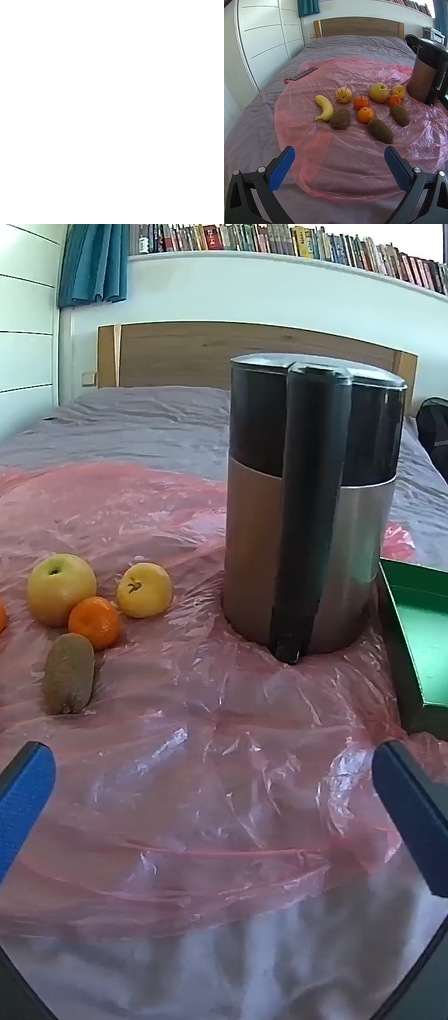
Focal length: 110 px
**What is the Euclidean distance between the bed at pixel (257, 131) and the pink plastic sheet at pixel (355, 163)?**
31.9 centimetres.

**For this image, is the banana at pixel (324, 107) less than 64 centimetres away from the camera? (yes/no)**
Yes.

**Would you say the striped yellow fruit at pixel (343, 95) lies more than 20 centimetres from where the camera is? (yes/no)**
Yes.

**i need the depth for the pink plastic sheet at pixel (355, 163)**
18.1 centimetres.

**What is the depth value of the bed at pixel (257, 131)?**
27.8 centimetres.

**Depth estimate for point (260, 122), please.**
30.6 centimetres.

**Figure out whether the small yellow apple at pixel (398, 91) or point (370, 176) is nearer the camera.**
Point (370, 176).

